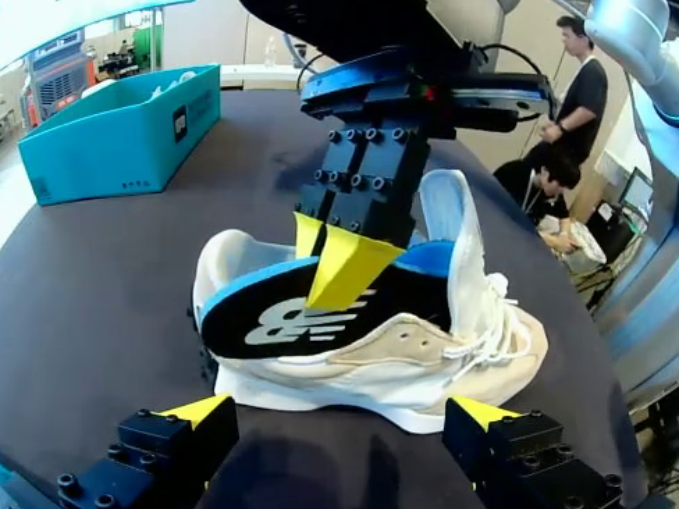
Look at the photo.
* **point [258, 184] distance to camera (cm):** 41.2
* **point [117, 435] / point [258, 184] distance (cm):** 36.2
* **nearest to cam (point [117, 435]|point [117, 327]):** point [117, 435]
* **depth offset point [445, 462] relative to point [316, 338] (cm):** 3.8
